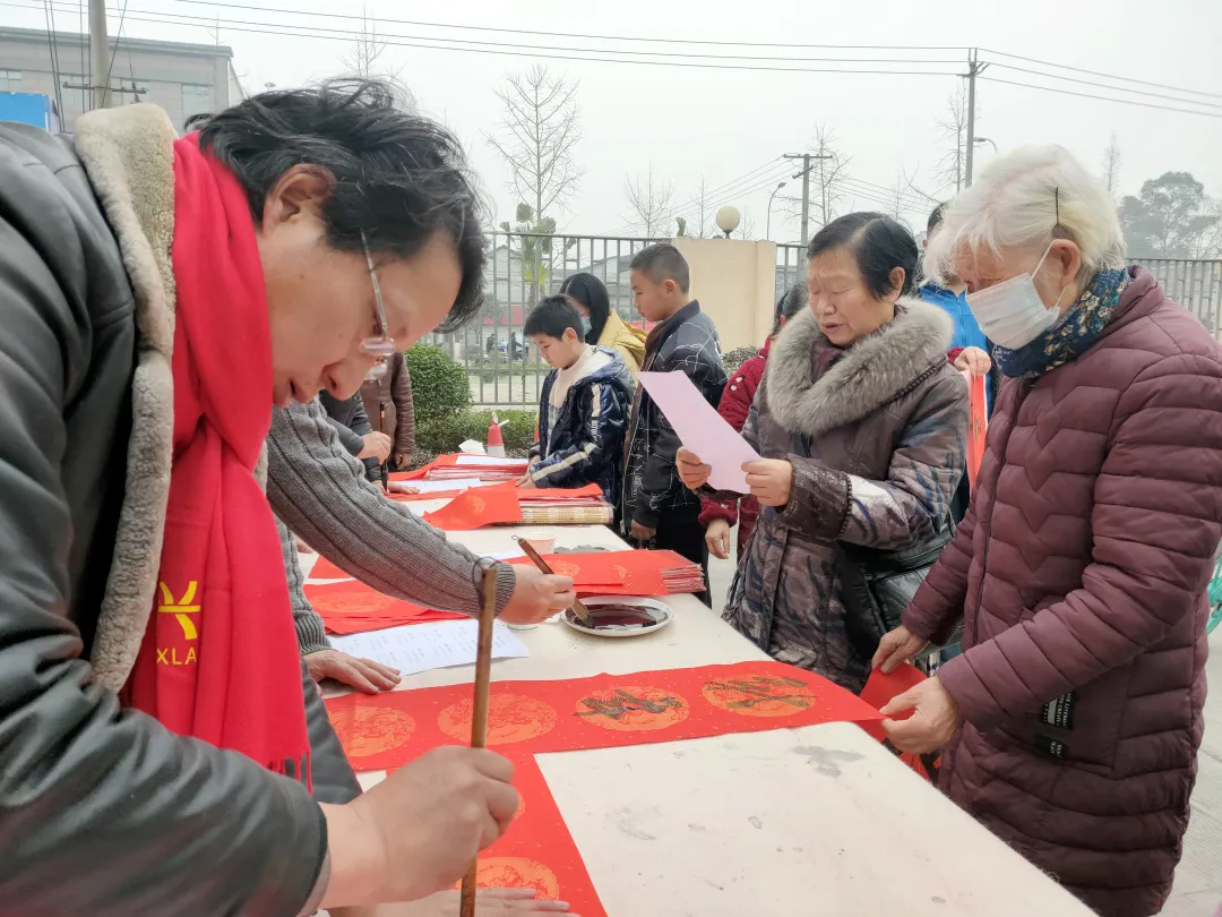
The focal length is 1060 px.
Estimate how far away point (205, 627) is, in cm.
98.2
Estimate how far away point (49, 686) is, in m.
0.753
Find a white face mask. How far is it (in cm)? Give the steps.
Position in the image: (1014, 309)
Opposite edges: (980, 326), (1064, 290)
Apparent span = √((1064 - 980)² + (326 - 290)²) = 91 px
Physical span ≈ 13.3 cm
Depth = focal length · physical span / apparent span = 1060 · 13.3 / 91 = 154.9 cm
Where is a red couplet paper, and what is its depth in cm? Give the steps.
Position in the image: (591, 711)
Opposite edges: (336, 730), (869, 705)
Apparent span = √((869 - 336)² + (730 - 705)²) = 534 px
Physical span ≈ 75.2 cm
Depth = focal length · physical span / apparent span = 1060 · 75.2 / 534 = 149.3 cm
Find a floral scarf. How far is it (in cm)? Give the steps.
Position in the image: (1067, 331)
Opposite edges: (1009, 377), (1128, 280)
Apparent span = √((1128 - 1009)² + (377 - 280)²) = 154 px
Physical span ≈ 22.0 cm
Depth = focal length · physical span / apparent span = 1060 · 22.0 / 154 = 151.4 cm
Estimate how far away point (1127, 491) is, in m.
1.407
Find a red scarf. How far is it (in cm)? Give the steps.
Position in the image: (220, 497)
Opposite edges: (196, 135), (230, 746)
Apparent span = √((230 - 196)² + (746 - 135)²) = 612 px
Physical span ≈ 56.6 cm
Depth = focal length · physical span / apparent span = 1060 · 56.6 / 612 = 98.0 cm
